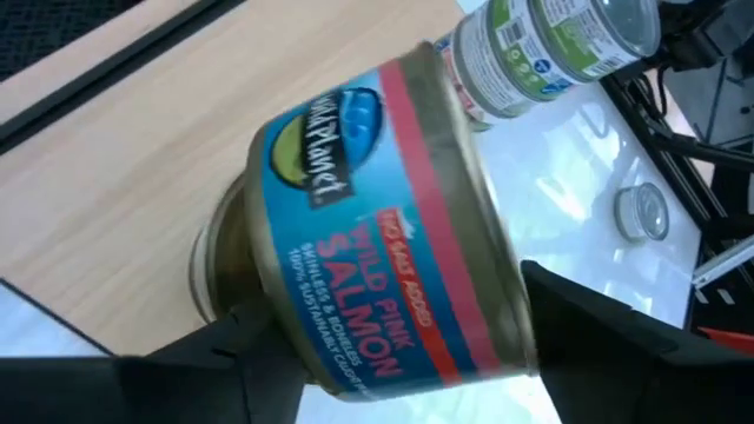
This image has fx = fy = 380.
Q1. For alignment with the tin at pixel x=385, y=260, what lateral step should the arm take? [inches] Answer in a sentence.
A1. With respect to the gripper tips, the lateral displacement of the tin at pixel x=385, y=260 is 0.4 inches left.

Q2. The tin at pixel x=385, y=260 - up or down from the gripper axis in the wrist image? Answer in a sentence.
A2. In my own camera frame, to point at the tin at pixel x=385, y=260 I have to go up.

